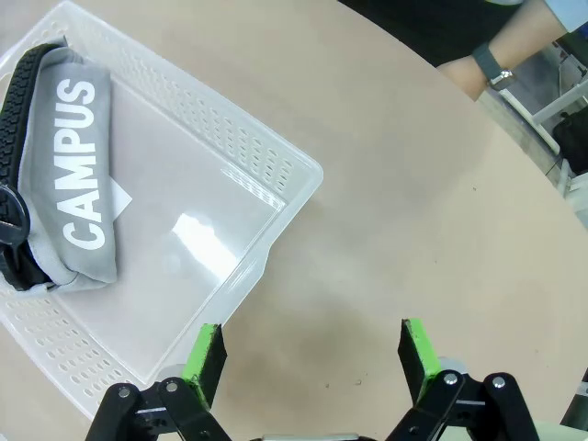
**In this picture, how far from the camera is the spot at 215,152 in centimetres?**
26.0

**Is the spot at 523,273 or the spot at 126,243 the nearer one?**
spot at 126,243

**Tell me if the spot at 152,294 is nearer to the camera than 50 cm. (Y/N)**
Y.

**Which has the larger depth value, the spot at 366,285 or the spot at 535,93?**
spot at 535,93

